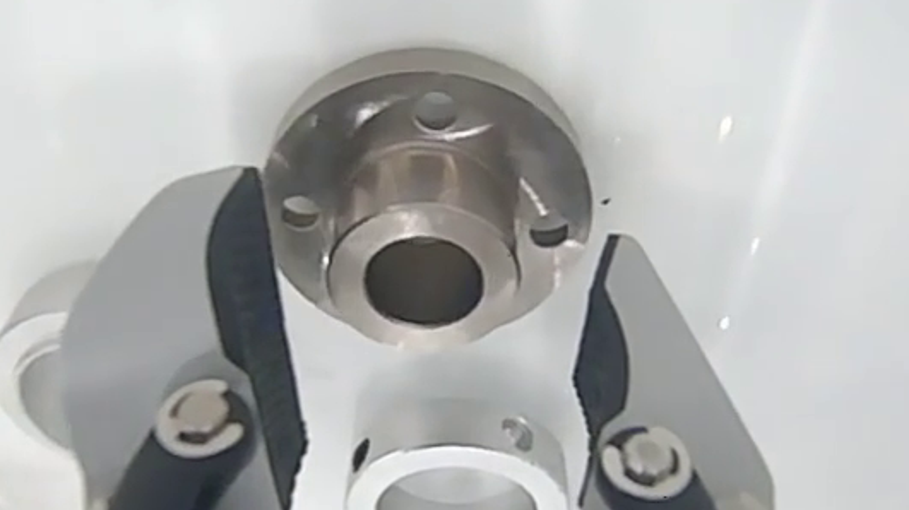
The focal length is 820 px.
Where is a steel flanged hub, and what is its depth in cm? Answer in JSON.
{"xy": [420, 214], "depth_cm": 12.1}
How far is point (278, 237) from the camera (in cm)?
13.4
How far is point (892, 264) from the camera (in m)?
0.151
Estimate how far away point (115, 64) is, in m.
0.132
